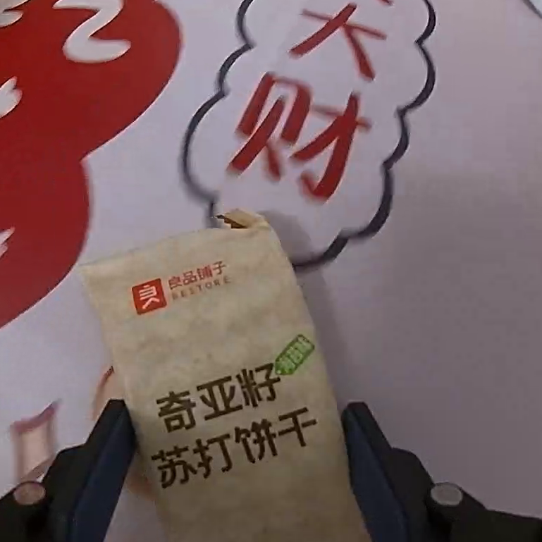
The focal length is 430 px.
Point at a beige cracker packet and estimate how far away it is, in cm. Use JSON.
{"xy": [209, 332], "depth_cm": 10.6}
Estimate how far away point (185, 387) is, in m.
0.105
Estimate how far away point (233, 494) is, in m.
0.099
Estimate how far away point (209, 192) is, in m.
0.138
